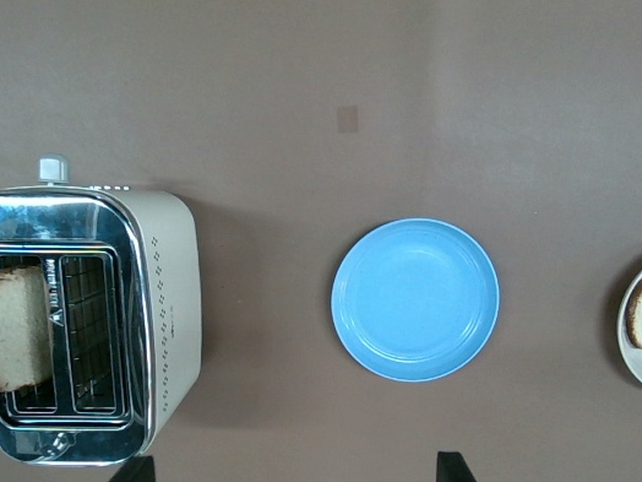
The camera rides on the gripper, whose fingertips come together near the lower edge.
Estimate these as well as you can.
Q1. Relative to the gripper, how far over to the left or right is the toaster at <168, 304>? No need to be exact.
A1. Estimate: 14 centimeters to the left.

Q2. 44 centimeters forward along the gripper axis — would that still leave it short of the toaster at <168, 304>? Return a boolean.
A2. false

